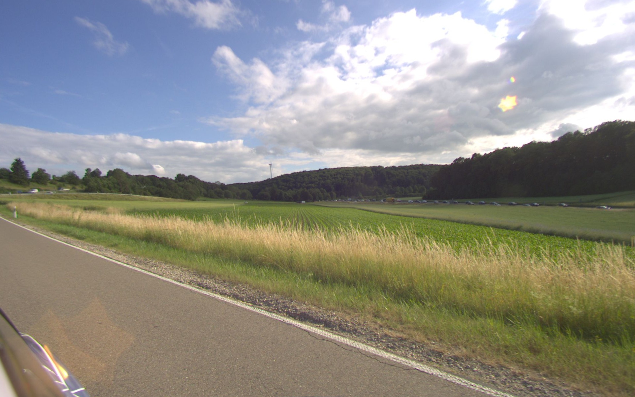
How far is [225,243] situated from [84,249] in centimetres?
527

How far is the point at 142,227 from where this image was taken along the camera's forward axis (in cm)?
1335

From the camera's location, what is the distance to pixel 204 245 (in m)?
10.6

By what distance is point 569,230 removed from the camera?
3335 cm

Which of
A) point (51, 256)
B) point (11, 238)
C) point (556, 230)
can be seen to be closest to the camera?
point (51, 256)

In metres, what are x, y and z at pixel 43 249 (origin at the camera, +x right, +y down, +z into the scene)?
(-9.10, 1.71, 11.17)

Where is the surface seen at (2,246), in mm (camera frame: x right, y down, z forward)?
(-11387, 1743, 12134)

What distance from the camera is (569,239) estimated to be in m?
30.3

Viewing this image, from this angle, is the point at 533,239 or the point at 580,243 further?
the point at 533,239

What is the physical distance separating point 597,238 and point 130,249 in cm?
3662

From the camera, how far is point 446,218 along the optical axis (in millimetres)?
61008

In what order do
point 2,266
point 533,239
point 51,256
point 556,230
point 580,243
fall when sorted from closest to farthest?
1. point 2,266
2. point 51,256
3. point 580,243
4. point 533,239
5. point 556,230

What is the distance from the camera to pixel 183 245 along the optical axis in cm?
1092

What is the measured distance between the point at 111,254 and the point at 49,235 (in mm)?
9739

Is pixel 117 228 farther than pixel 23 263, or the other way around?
pixel 117 228

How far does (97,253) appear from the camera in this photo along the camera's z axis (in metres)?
10.4

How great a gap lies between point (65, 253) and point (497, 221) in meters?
50.8

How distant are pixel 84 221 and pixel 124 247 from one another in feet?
38.7

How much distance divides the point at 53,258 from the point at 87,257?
0.87 m

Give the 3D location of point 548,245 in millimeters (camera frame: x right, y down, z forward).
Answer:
(17836, 3559, 24902)

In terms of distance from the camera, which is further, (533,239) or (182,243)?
(533,239)

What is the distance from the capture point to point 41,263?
8406 millimetres

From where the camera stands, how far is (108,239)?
1281 centimetres
